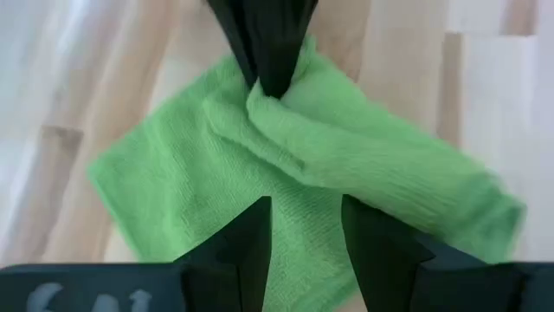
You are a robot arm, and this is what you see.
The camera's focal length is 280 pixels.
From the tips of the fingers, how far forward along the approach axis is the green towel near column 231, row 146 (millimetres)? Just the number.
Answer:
64
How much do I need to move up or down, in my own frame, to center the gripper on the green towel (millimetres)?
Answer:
5 up
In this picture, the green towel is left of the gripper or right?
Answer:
left
